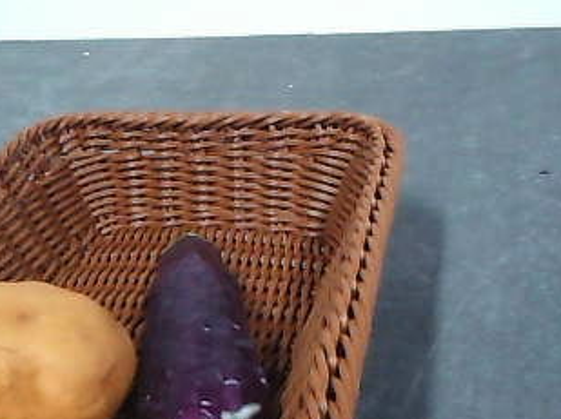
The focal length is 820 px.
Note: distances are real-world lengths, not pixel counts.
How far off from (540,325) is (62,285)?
8.55 inches

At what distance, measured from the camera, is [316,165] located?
0.406m

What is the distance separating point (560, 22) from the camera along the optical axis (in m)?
0.715

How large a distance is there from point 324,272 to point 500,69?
0.322 metres

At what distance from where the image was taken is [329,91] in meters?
0.624

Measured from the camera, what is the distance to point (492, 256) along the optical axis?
40.5 cm

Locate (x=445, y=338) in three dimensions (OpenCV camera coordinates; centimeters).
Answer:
(7.0, 5.5, 35.0)

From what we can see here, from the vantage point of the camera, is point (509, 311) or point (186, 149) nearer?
point (509, 311)

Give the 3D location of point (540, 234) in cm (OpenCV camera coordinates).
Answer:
(13.0, 1.3, 42.1)

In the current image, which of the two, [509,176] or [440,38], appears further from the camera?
[440,38]

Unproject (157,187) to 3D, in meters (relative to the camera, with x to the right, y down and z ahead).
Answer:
(-0.064, -0.011, 0.426)

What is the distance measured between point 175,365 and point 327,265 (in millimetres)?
131

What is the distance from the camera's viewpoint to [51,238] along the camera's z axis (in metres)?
0.398

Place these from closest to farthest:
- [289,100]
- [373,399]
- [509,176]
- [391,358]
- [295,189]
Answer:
[373,399] → [391,358] → [295,189] → [509,176] → [289,100]

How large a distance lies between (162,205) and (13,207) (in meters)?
0.079

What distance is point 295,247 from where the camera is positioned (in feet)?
1.323

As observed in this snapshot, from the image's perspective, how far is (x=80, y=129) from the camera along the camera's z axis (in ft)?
1.398

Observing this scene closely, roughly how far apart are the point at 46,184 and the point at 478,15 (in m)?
0.450

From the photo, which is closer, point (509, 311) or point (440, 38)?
point (509, 311)

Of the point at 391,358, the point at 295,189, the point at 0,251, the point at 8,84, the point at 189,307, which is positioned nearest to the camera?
the point at 189,307

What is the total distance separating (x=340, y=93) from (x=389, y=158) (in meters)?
0.262

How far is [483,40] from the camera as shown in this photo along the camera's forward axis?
696mm

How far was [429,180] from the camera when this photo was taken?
48.2cm
